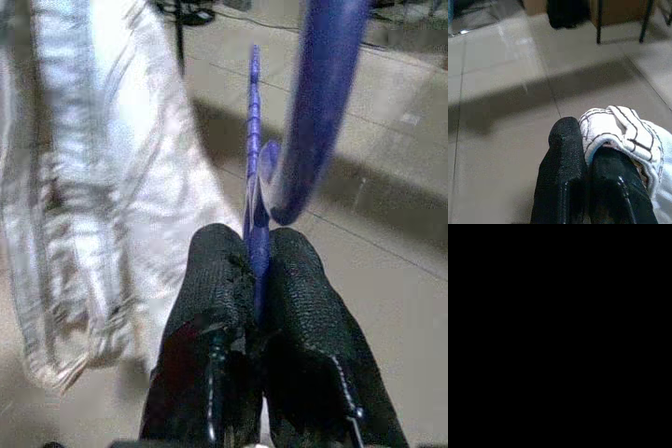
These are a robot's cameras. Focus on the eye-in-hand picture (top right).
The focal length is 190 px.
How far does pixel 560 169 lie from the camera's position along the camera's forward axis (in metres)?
0.059

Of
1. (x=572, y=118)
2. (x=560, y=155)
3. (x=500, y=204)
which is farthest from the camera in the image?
(x=500, y=204)

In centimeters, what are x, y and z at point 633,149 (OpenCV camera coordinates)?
(2.5, 1.3, 6.5)

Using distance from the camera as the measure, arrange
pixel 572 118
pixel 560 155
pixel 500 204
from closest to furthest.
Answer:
pixel 560 155 < pixel 572 118 < pixel 500 204

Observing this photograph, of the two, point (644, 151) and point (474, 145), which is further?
point (474, 145)

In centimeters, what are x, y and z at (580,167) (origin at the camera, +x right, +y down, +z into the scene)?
(0.7, 1.8, 6.0)

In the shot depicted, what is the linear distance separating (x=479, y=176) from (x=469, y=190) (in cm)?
6.7

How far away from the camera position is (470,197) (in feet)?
2.677

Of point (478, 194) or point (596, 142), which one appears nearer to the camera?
point (596, 142)

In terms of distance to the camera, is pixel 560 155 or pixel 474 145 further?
pixel 474 145

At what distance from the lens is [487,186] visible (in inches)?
32.81

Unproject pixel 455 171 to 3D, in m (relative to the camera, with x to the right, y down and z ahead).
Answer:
(-0.477, 0.272, 0.882)

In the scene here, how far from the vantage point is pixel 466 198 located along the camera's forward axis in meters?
0.814

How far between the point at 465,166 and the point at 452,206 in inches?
6.50

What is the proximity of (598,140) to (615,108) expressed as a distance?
1.14 inches

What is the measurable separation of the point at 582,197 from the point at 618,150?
20mm

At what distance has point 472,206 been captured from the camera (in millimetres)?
795

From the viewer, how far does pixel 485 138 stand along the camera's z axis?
3.164ft

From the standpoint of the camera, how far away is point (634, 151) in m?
0.065

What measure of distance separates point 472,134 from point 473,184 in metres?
0.254

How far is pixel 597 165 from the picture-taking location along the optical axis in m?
0.061

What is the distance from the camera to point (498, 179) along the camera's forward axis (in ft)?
2.768
